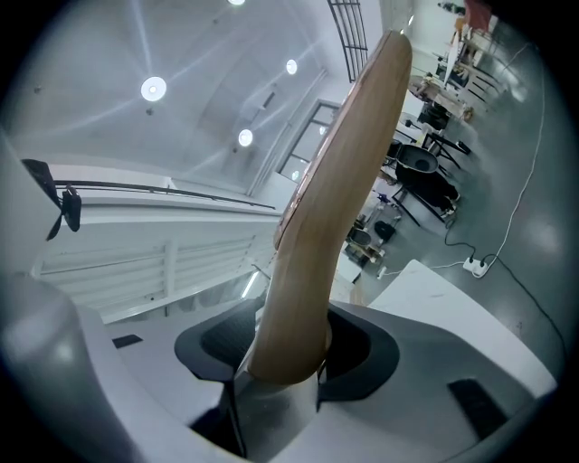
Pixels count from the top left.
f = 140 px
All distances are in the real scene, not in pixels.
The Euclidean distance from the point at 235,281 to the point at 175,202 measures 1.20 metres.
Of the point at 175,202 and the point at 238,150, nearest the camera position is the point at 175,202.
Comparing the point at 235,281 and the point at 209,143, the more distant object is the point at 209,143.
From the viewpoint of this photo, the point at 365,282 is 2.59 metres away.
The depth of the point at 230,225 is 1.98 metres.
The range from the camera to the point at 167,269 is 1.51 metres.
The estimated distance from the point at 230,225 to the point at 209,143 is 3.01 metres.
